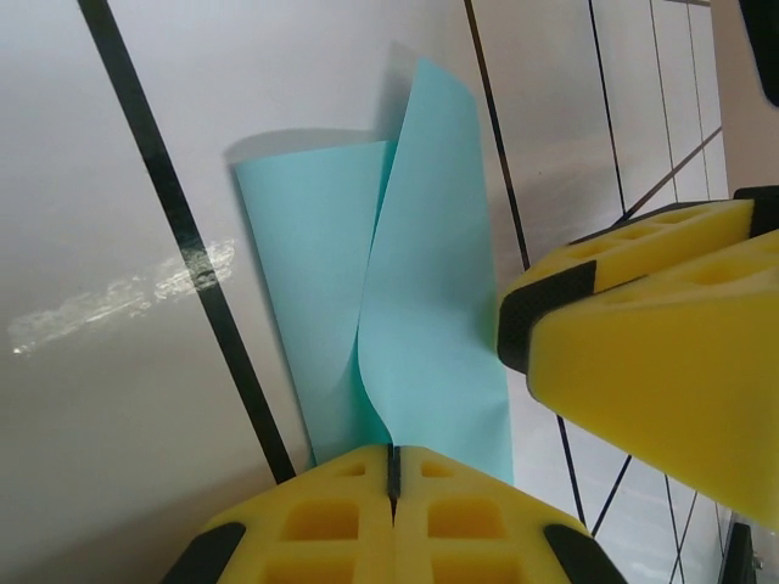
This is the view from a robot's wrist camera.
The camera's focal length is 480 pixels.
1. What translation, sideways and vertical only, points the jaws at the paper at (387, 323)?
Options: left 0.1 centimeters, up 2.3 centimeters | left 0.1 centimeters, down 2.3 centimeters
left 0.1 centimeters, up 2.3 centimeters
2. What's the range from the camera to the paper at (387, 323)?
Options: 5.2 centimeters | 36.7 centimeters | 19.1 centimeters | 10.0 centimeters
10.0 centimeters
